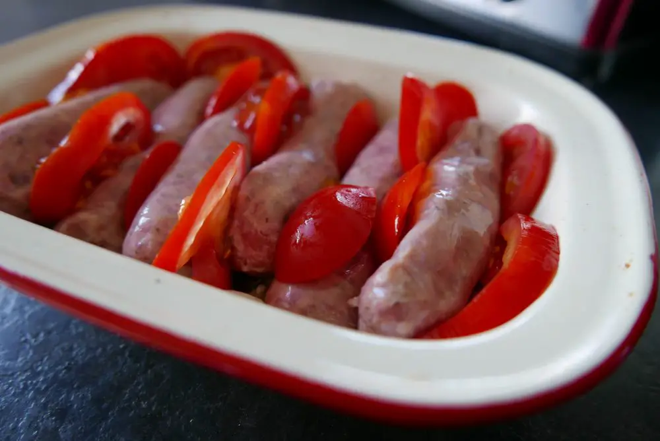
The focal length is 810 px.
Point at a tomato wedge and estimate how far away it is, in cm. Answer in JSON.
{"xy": [509, 280], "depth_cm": 29.0}
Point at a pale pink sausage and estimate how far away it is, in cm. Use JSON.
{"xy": [441, 240], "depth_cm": 30.2}
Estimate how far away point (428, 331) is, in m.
0.285
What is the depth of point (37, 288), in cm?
27.8
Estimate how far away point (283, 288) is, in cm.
31.3
